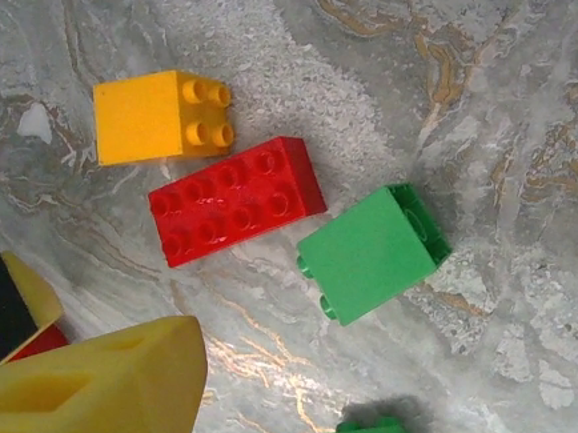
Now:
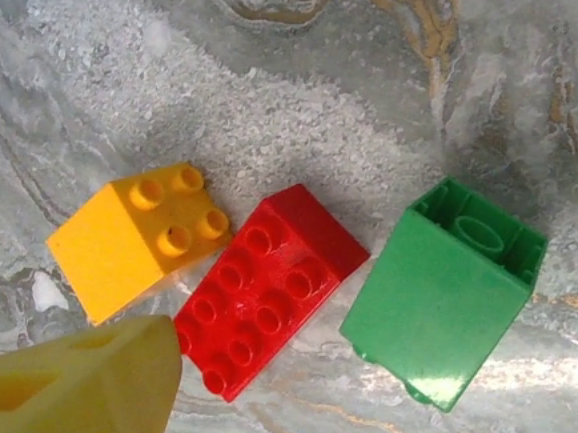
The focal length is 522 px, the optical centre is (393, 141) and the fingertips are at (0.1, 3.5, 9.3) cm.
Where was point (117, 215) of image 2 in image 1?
[169, 96]
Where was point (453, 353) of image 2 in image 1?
[367, 290]
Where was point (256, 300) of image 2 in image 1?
[238, 201]
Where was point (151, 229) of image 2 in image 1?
[186, 118]
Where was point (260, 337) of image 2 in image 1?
[227, 228]
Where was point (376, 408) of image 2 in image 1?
[273, 320]
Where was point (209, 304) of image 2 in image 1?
[199, 189]
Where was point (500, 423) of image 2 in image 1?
[359, 362]
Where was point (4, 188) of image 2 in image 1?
[46, 25]
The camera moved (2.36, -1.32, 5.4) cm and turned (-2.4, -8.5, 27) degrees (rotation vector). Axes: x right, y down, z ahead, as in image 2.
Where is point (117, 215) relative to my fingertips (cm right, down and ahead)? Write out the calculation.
Same point in image 1: (169, 96)
Lens distortion: small
With the camera's turn undone = (169, 96) rotated by (2.4, 8.5, -27) degrees = (252, 162)
Disparity in x = 252 - 117 = 135 px
Pixels from centre = 252 - 393 = -141 px
Depth = (focal length * move right - pixels from centre * move ahead) / disparity = (522 * 2.36 - (-141) * 5.4) / 135 = (1231.92 - (-761.4)) / 135 = 1993.32 / 135 = 14.8 cm
Right of the camera = (x - centre x) * depth / focal length = (117 - 393) * 14.8 / 522 = -7.8 cm
Down from the camera = (y - centre y) * depth / focal length = (215 - 141) * 14.8 / 522 = 2.1 cm
From the fingertips = (right, down, depth) - fingertips = (-7.8, 2.1, 14.8) - (0.1, 3.5, 9.3) = (-7.9, -1.4, 5.5) cm
Between the fingers? no
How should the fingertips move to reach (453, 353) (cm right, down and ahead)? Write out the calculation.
Same point in image 1: (367, 290)
Lens distortion: small
With the camera's turn undone = (367, 290) rotated by (2.4, 8.5, -27) degrees = (507, 247)
Disparity in y = 247 - 353 = -106 px
Pixels from centre = 247 - 141 = 106 px
Depth = (focal length * move down - pixels from centre * move ahead) / disparity = (522 * (-1.32) - 106 * 5.4) / (-106) = (-689.04 - 572.4) / (-106) = -1261.44 / (-106) = 11.9 cm
Right of the camera = (x - centre x) * depth / focal length = (453 - 393) * 11.9 / 522 = 1.4 cm
Down from the camera = (y - centre y) * depth / focal length = (353 - 141) * 11.9 / 522 = 4.8 cm
From the fingertips = (right, down, depth) - fingertips = (1.4, 4.8, 11.9) - (0.1, 3.5, 9.3) = (1.3, 1.3, 2.6) cm
Between the fingers? no
